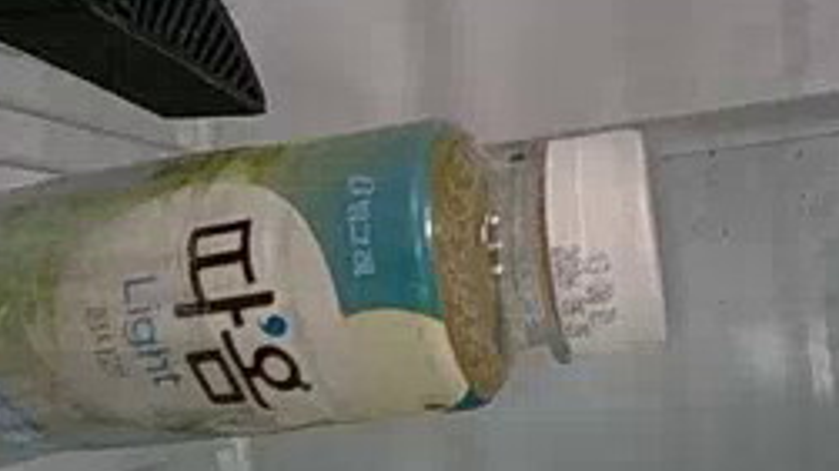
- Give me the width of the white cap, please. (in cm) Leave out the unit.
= 1.6
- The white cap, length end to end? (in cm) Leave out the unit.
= 3.6
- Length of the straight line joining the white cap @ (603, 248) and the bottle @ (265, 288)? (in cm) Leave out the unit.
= 5.6
